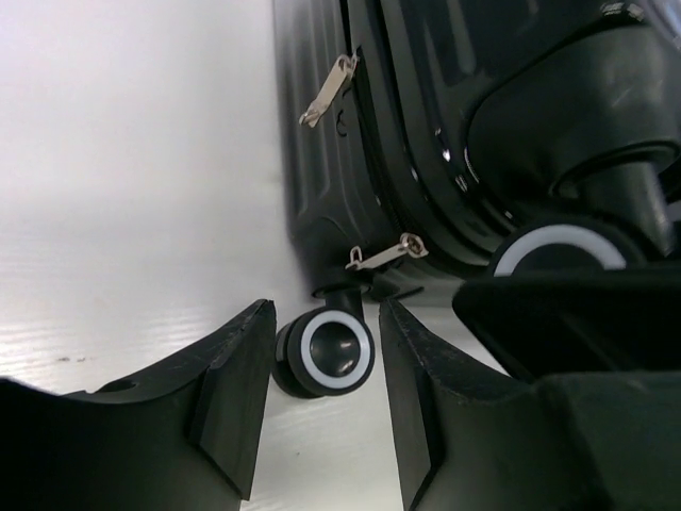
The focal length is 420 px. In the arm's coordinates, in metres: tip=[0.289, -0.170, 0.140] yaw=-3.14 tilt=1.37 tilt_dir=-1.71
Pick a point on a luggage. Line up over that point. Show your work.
Luggage: at (485, 125)
Where the gripper would land: (207, 367)
Error right in the image ~ 0.049 m
Error up in the image ~ 0.076 m
Image right, in the arm's axes = (cos(yaw), sin(yaw)) = (cos(-3.14), sin(-3.14)) = (-1.000, -0.002)
Image up, in the arm's axes = (-sin(yaw), cos(yaw)) = (0.002, -1.000)
Move = error right * image right + error up * image up = 0.049 * (-1.000, -0.002) + 0.076 * (0.002, -1.000) = (-0.049, -0.076) m
Target = tip + move = (0.289, -0.170) + (-0.049, -0.076) = (0.240, -0.246) m
Distance to move = sqrt((-0.049)**2 + (-0.076)**2) = 0.090 m
Lined up before moving (within 0.02 m)? 0.090 >= 0.02, so no
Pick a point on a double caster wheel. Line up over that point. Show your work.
Double caster wheel: at (325, 348)
Where the gripper would land: (207, 367)
Error right in the image ~ 0.054 m
Error up in the image ~ 0.009 m
Image right, in the arm's axes = (cos(yaw), sin(yaw)) = (cos(-3.14), sin(-3.14)) = (-1.000, -0.002)
Image up, in the arm's axes = (-sin(yaw), cos(yaw)) = (0.002, -1.000)
Move = error right * image right + error up * image up = 0.054 * (-1.000, -0.002) + 0.009 * (0.002, -1.000) = (-0.054, -0.009) m
Target = tip + move = (0.289, -0.170) + (-0.054, -0.009) = (0.235, -0.179) m
Distance to move = sqrt((-0.054)**2 + (-0.009)**2) = 0.055 m
Lined up before moving (within 0.02 m)? 0.055 >= 0.02, so no
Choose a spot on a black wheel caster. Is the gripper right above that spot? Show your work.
Black wheel caster: at (572, 242)
Where the gripper would land: (207, 367)
Error right in the image ~ 0.061 m
Error up in the image ~ 0.017 m
Image right, in the arm's axes = (cos(yaw), sin(yaw)) = (cos(-3.14), sin(-3.14)) = (-1.000, -0.002)
Image up, in the arm's axes = (-sin(yaw), cos(yaw)) = (0.002, -1.000)
Move = error right * image right + error up * image up = 0.061 * (-1.000, -0.002) + 0.017 * (0.002, -1.000) = (-0.061, -0.017) m
Target = tip + move = (0.289, -0.170) + (-0.061, -0.017) = (0.228, -0.187) m
Distance to move = sqrt((-0.061)**2 + (-0.017)**2) = 0.063 m
Lined up (within 0.02 m)? 0.063 >= 0.02, so no
